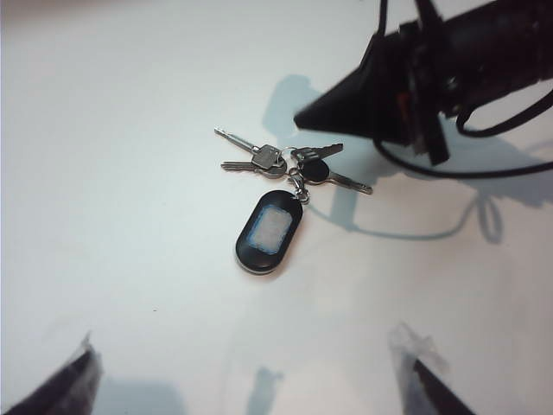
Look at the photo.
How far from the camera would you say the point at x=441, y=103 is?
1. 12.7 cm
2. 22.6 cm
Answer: 2
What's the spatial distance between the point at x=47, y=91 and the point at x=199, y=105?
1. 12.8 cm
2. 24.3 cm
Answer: 1
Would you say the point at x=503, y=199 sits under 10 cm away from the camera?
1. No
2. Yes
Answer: 1
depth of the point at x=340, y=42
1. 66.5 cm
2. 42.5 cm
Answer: 2
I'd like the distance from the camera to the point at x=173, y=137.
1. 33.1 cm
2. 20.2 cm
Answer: 1
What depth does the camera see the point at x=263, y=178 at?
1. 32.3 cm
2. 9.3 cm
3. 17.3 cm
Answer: 1
